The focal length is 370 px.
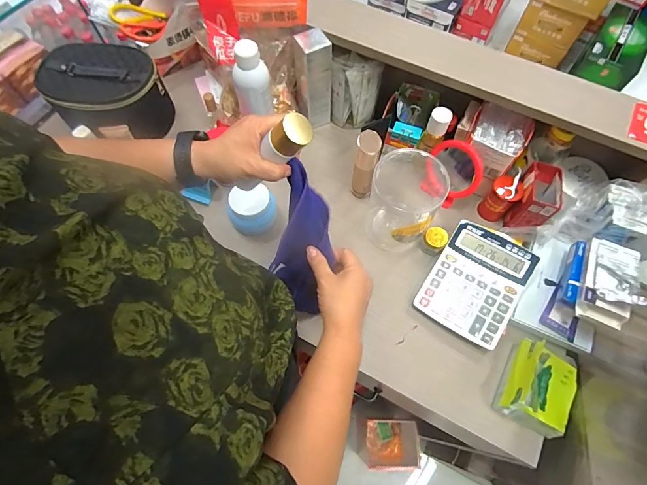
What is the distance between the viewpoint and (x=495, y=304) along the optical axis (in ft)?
1.925

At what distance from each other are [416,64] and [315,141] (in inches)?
9.88

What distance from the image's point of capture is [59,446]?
16.3cm

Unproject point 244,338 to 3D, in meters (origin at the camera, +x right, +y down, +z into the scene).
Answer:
(-0.062, 0.076, 0.289)

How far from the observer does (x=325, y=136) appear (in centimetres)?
77.1

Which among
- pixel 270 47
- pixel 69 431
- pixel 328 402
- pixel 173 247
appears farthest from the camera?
pixel 270 47

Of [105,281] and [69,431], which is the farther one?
[105,281]

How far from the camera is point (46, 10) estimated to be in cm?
116.0

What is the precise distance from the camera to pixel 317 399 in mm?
375

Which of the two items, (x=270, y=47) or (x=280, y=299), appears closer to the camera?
(x=280, y=299)

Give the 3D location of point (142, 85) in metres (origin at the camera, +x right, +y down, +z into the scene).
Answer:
(-0.330, -0.285, 0.666)

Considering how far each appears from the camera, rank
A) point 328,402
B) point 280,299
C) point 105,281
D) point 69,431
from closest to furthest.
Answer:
point 69,431, point 105,281, point 328,402, point 280,299

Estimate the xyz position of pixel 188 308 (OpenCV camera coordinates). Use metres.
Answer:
(-0.094, 0.046, 0.256)

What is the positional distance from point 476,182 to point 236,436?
0.577 metres

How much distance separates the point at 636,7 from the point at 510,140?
1859mm

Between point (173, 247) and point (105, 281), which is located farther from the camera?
point (173, 247)

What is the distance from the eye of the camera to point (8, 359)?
0.165 meters

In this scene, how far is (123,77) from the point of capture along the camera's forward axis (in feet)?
2.207

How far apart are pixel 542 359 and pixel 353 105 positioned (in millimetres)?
557

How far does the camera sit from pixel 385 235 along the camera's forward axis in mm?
661

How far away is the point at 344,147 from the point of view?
29.88 inches

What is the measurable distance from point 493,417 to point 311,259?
14.47 inches

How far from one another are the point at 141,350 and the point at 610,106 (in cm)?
71.9
